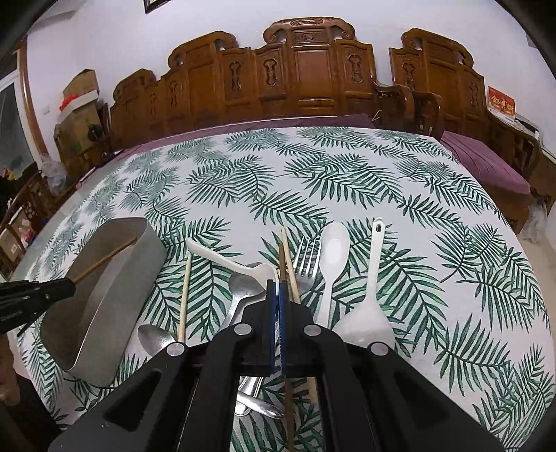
If I drew a straight line from the tray at (x=138, y=257) to the white spoon at (x=333, y=250), how long would it be?
Answer:
Estimated: 20.9 centimeters.
Estimate the true distance between the surface at (x=321, y=155) and the metal fork at (x=306, y=253).
Answer:
I'd say 25.7 centimeters.
How far does the pale chopstick at (x=184, y=296) lie from the point of view of this shot?
Answer:
Estimated at 20.4 centimeters.
The surface at (x=289, y=363) and the palm-leaf cloth at (x=312, y=181): distance?
Answer:
I get 30.6 centimeters.
Work out how far the metal fork at (x=306, y=253) is from the camera's viewpoint.
Answer:
Approximately 23.1 centimeters.
Do you think the surface at (x=289, y=363) or the tray at (x=138, y=257) is closer to the camera?
Answer:
The surface at (x=289, y=363) is closer to the camera.
Does the white rice paddle at (x=368, y=306) sit beyond the 10 centimeters mark from the camera? Write 1 for yes and 0 for no.
Answer:
1
